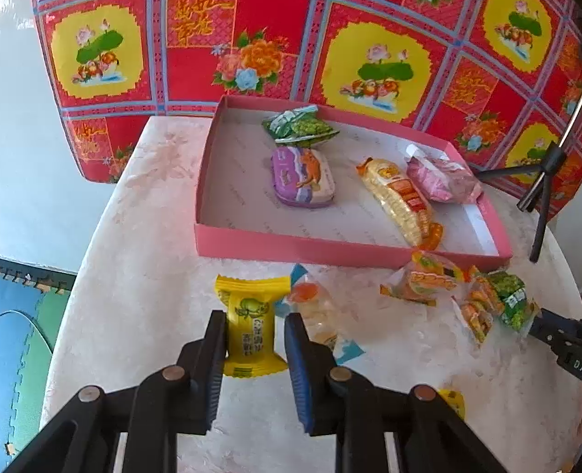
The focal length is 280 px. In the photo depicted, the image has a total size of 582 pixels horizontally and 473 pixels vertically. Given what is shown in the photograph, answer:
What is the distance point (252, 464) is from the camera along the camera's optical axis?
0.353ft

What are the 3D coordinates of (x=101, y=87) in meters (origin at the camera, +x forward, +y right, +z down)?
(0.224, -0.201, -0.169)

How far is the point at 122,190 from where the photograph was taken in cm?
18.9

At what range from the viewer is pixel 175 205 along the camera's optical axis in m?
0.193

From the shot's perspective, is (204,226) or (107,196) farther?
(107,196)

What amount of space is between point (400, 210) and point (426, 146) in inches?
5.78

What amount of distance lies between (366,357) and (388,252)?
6.9 centimetres

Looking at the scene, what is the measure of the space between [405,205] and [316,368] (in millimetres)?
176

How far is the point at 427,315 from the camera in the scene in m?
0.186

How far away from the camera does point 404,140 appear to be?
305mm

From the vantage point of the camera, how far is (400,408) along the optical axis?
0.210 ft

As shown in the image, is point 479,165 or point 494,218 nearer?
point 494,218

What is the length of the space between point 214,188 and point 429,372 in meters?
0.208

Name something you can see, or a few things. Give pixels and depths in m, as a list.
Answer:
- pink packet [443,180]: 0.231 m
- long orange cracker pack [398,196]: 0.223 m
- green packet [299,125]: 0.241 m
- purple packet [301,176]: 0.214 m
- yellow wrapped snack [251,329]: 0.106 m
- pink box [311,249]: 0.171 m

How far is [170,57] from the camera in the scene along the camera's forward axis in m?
0.217

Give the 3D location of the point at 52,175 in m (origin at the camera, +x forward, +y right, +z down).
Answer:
(0.312, -0.365, -0.102)

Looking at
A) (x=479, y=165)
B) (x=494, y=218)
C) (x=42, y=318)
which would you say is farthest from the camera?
(x=42, y=318)

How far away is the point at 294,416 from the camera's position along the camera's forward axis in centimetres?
12.8
